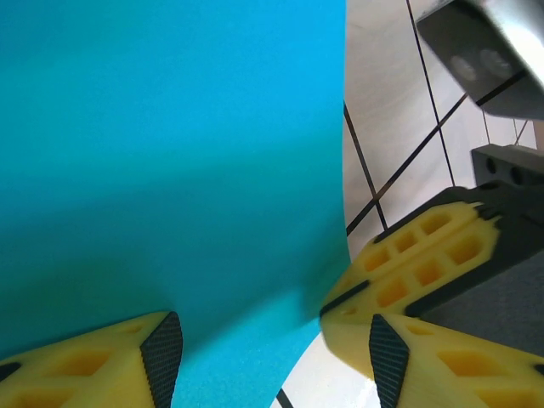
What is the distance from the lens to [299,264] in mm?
135

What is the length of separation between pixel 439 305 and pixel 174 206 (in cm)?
7.7

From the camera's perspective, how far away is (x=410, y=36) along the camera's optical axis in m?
0.207

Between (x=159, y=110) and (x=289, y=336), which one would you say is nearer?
(x=159, y=110)

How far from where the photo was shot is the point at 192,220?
0.103 meters

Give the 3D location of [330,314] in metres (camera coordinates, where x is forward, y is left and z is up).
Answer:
(0.116, -0.021, -0.038)

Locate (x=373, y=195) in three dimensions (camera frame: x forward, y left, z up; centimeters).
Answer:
(17.5, -5.4, 0.6)

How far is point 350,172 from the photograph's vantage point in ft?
0.531

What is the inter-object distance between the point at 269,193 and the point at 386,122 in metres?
0.098

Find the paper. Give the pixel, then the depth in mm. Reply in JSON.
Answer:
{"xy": [171, 170], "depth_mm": 98}

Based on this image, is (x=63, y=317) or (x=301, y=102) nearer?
(x=63, y=317)

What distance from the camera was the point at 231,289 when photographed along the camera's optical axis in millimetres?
113

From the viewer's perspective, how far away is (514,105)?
0.099 m

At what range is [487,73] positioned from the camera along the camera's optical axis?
99 millimetres

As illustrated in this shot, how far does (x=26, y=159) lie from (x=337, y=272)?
0.121 m

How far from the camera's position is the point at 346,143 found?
0.525 ft

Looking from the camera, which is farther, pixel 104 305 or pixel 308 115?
pixel 308 115

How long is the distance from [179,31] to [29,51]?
41 mm
